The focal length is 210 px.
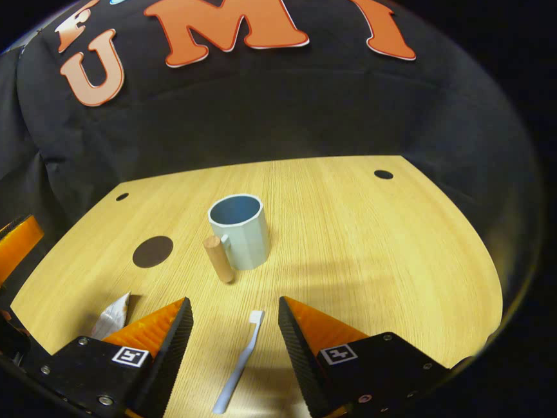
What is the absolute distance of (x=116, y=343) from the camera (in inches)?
2.16

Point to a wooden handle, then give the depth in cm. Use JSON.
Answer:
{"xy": [219, 259], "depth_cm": 23.4}

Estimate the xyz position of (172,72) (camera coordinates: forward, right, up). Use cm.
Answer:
(36.1, -23.9, 40.3)

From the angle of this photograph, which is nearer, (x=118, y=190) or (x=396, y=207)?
(x=396, y=207)

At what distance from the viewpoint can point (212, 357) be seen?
0.172 metres

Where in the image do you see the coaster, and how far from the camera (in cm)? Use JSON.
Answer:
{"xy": [152, 251], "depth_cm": 33.5}

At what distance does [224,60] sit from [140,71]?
234mm

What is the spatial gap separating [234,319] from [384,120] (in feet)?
2.039

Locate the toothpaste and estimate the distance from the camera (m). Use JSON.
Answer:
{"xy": [111, 316], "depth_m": 0.178}

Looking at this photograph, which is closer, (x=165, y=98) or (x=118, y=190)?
(x=165, y=98)

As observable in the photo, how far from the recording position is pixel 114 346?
4.8 cm

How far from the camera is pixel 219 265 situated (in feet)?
0.784

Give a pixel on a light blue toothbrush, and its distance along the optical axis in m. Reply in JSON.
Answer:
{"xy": [239, 362], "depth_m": 0.165}

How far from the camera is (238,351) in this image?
181 millimetres

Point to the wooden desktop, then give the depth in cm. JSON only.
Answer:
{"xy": [365, 266], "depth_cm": 27.5}

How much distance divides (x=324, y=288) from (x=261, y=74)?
0.509 meters

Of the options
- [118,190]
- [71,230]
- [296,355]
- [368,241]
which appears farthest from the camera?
[118,190]

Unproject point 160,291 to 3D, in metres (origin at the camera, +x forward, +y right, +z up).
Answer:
(0.256, -0.176, -0.147)

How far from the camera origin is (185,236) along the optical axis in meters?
0.369

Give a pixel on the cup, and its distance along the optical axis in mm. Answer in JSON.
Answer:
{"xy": [239, 230], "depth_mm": 250}

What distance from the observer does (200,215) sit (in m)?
0.429

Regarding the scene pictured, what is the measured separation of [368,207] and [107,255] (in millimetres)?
570

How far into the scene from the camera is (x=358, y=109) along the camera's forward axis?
18.27 inches
